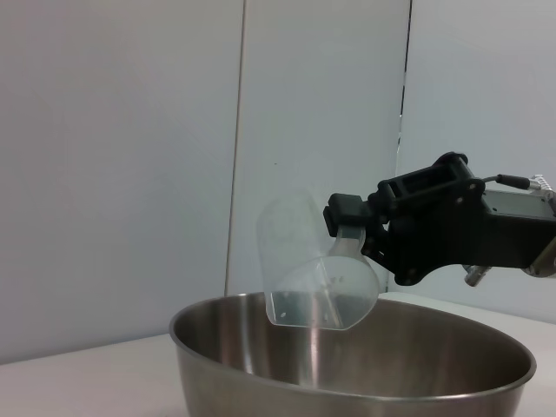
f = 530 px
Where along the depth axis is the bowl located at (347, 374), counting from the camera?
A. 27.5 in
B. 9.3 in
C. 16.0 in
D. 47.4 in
C
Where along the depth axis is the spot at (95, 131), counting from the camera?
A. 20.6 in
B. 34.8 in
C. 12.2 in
A
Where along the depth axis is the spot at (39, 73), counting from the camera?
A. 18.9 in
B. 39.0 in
A
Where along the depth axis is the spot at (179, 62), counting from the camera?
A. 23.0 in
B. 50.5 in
A
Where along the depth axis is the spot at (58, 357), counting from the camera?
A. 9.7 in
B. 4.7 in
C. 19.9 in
C
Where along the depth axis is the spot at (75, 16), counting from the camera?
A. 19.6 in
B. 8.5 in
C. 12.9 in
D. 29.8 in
A
